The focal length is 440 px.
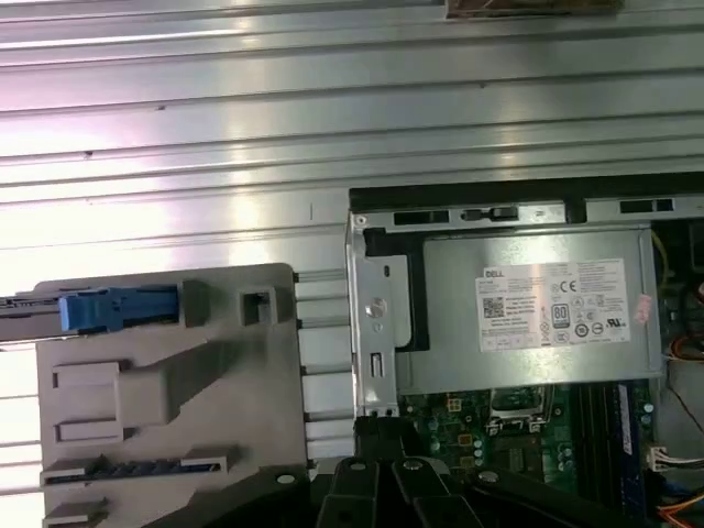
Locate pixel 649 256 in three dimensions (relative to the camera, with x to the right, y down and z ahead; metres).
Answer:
(0.154, -0.006, 0.222)

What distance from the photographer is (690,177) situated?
0.211 metres

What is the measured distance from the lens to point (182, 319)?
12.93 inches

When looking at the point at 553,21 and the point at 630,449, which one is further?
the point at 553,21

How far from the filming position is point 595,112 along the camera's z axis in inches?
15.33

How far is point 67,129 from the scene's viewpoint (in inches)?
14.92

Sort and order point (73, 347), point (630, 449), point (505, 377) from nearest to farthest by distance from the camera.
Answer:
point (505, 377)
point (630, 449)
point (73, 347)

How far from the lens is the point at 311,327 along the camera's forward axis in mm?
375

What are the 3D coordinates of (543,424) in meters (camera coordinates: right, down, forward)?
(0.160, 0.127, 0.356)

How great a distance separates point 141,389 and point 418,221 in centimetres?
16.6

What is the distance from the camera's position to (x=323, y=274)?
37.7 centimetres

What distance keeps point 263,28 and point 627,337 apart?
0.370 meters

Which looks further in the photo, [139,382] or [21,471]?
[21,471]

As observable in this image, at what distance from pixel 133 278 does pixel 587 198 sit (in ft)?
1.122

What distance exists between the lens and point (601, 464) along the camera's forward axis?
13.86 inches

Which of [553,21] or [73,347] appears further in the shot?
[553,21]

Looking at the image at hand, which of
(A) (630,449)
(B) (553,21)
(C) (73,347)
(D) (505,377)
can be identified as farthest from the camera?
(B) (553,21)

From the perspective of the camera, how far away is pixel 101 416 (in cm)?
35.9

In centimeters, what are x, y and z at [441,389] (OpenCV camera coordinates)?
(4.6, 6.0, 21.7)

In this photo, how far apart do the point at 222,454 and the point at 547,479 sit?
0.867 ft

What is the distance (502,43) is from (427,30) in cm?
6.9

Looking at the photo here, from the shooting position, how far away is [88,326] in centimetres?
21.6

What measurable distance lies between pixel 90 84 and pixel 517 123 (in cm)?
38.0
